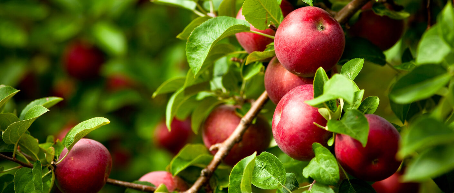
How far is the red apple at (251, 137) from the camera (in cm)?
147.9
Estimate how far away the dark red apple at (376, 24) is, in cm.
142.6
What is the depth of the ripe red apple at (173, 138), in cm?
222.0
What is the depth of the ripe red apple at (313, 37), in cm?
129.2
